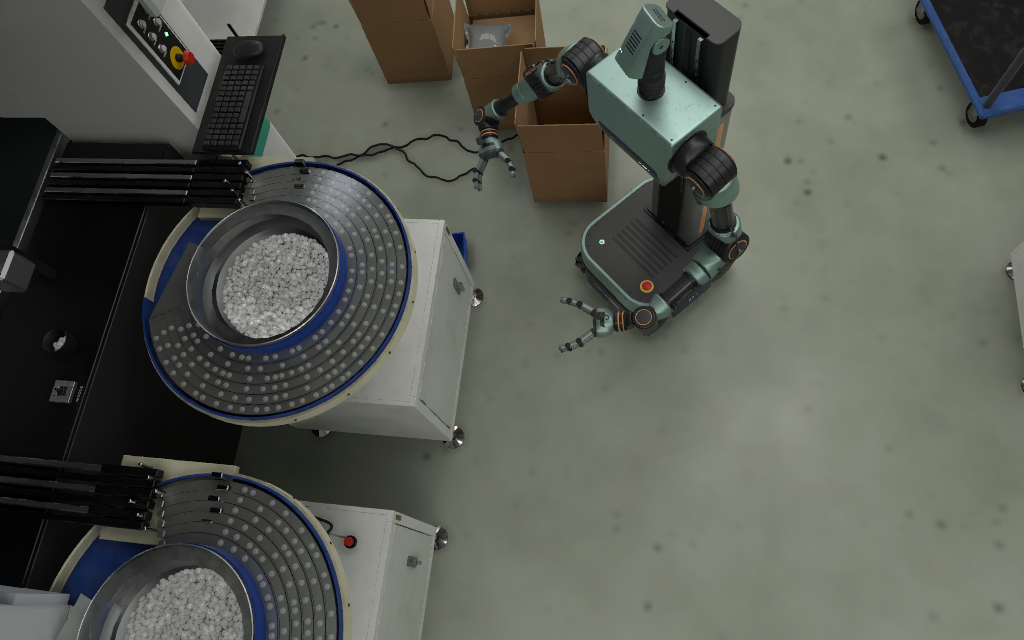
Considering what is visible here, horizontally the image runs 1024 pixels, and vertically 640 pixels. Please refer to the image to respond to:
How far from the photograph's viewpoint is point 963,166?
9.138 ft

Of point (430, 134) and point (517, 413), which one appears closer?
point (517, 413)

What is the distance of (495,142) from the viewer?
244.4 cm

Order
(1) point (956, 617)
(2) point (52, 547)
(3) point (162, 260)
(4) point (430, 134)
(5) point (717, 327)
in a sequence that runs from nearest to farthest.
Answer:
(2) point (52, 547) < (3) point (162, 260) < (1) point (956, 617) < (5) point (717, 327) < (4) point (430, 134)

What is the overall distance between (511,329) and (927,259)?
1562 millimetres

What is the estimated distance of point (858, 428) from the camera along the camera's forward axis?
2.496 metres

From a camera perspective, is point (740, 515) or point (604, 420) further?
point (604, 420)

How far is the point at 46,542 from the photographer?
6.105ft

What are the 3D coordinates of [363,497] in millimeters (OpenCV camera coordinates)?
(-545, 652, 2665)

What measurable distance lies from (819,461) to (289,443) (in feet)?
6.323

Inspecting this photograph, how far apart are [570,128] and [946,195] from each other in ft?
4.855

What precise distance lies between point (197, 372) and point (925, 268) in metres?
2.486

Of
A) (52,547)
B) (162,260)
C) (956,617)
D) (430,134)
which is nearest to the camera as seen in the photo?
(52,547)

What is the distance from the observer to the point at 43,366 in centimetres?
201.2

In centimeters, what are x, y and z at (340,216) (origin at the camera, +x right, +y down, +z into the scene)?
(-47.7, -28.8, 202.0)

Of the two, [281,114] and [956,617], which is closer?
[956,617]

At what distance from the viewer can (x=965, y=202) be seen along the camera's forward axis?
273.2 centimetres

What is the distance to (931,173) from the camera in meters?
2.794

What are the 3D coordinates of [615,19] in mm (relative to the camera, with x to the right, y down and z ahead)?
(469, -1361, 3288)

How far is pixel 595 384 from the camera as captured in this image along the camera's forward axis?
2689mm

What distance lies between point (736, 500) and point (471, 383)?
1.033m

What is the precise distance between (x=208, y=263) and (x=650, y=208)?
1.491 metres

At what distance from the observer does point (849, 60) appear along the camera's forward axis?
303.0 cm
